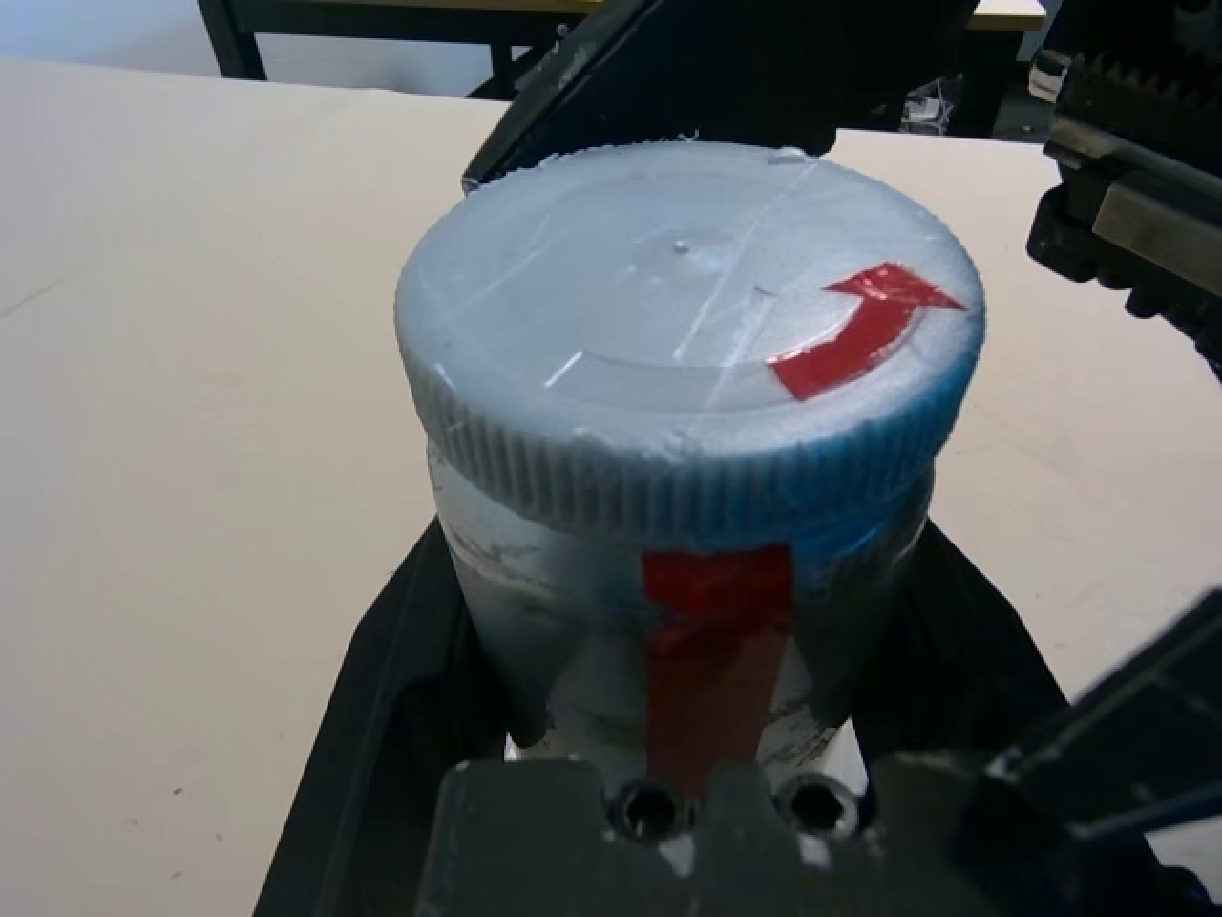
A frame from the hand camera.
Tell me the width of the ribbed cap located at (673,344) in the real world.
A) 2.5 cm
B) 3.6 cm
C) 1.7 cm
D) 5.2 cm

D) 5.2 cm

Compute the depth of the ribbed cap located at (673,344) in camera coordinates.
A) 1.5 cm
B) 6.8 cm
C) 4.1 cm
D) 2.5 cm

B) 6.8 cm

